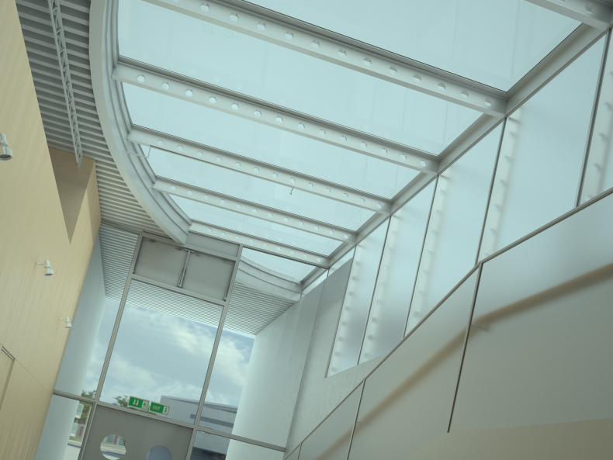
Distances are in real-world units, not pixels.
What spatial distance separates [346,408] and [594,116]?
137 inches

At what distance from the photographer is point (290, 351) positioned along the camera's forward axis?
542 inches

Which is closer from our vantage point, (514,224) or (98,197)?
(514,224)

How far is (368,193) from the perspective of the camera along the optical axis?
11.4m

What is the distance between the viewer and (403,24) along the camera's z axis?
761cm

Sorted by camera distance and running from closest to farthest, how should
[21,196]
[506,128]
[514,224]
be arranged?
[21,196]
[514,224]
[506,128]

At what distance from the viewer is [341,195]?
1135cm

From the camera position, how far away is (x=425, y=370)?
13.2 ft

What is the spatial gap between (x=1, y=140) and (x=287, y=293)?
9401mm

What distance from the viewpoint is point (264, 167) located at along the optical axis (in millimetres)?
11129

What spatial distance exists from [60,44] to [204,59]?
163cm

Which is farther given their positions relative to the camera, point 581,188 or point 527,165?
point 527,165

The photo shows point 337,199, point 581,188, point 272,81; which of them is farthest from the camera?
point 337,199

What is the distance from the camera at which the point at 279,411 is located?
13.3 meters

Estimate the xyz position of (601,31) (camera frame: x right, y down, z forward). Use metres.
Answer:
(2.72, -1.74, 6.88)

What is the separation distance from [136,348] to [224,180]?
12.4 feet

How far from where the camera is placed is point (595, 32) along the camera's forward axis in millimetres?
7001

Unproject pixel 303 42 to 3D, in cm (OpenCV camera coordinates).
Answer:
(-3, -191, 790)

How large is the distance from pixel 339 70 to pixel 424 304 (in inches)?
117

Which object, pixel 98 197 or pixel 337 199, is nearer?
pixel 337 199

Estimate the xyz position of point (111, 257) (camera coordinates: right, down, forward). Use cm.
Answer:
(-387, 55, 1340)

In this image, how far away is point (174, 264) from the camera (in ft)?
45.1

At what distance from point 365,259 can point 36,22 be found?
633cm
